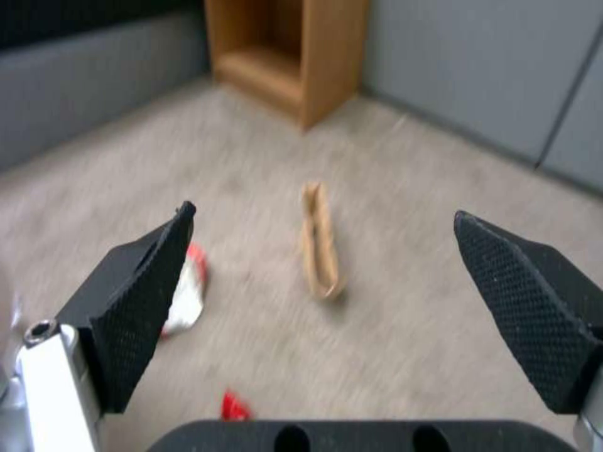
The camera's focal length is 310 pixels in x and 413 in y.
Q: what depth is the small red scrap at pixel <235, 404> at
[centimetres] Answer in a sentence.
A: The depth of the small red scrap at pixel <235, 404> is 40.8 centimetres.
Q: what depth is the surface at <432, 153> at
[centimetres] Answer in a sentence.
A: The depth of the surface at <432, 153> is 81.1 centimetres.
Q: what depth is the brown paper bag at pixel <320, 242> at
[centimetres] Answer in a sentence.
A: The depth of the brown paper bag at pixel <320, 242> is 53.4 centimetres.
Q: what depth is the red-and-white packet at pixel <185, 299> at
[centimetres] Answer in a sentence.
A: The depth of the red-and-white packet at pixel <185, 299> is 49.6 centimetres.
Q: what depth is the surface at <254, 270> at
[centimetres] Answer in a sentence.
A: The depth of the surface at <254, 270> is 56.1 centimetres.
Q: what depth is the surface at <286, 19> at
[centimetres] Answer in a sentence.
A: The depth of the surface at <286, 19> is 107.0 centimetres.
